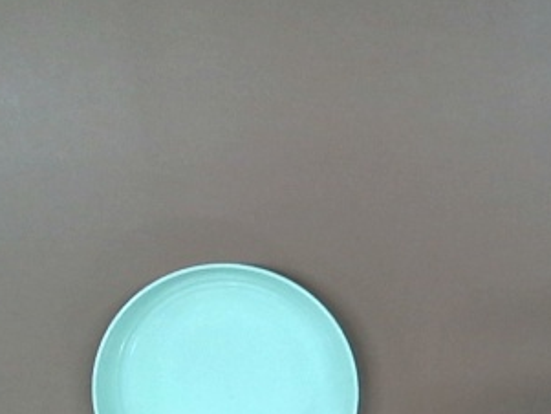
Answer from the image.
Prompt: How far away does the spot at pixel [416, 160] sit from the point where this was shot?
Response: Approx. 20.7 inches

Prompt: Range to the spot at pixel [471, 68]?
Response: Approx. 20.5 inches

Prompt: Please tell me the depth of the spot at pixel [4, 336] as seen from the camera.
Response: Approx. 21.7 inches

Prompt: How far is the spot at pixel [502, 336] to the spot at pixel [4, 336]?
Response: Approx. 15.1 inches

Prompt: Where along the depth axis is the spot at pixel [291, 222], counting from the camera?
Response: Approx. 21.0 inches

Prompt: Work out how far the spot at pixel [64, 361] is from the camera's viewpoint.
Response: Approx. 21.6 inches

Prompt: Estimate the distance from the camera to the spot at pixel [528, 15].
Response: Approx. 20.3 inches

